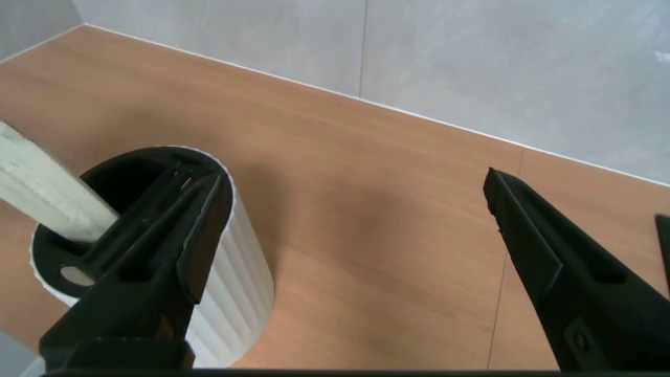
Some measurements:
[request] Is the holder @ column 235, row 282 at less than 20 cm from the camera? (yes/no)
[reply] No
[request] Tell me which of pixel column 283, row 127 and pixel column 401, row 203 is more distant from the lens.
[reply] pixel column 283, row 127
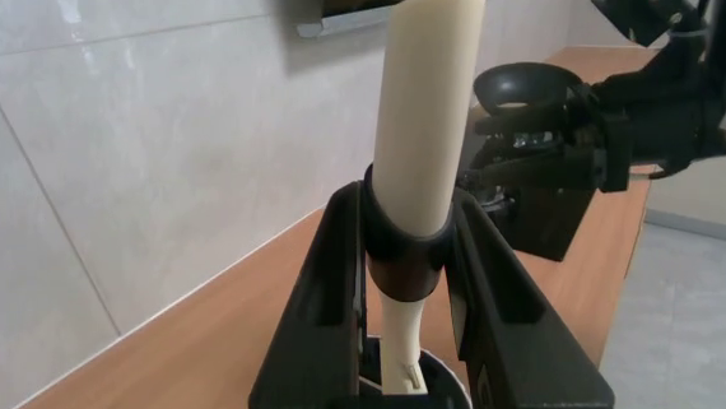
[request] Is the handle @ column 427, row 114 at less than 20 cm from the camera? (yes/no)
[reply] Yes
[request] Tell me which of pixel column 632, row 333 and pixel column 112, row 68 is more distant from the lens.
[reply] pixel column 632, row 333
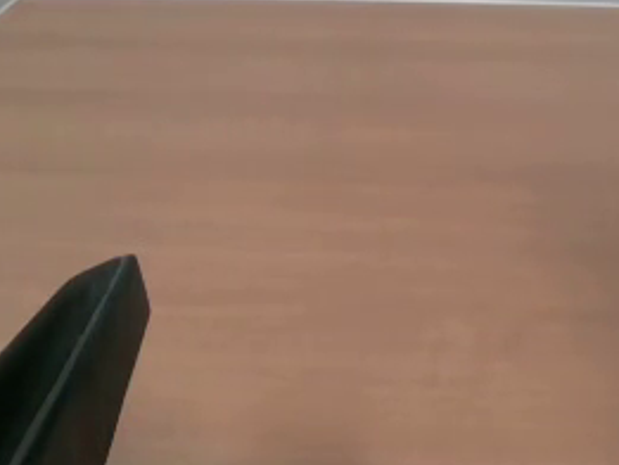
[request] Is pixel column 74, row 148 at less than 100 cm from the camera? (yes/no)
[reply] Yes
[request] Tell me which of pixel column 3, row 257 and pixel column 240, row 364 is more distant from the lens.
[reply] pixel column 3, row 257
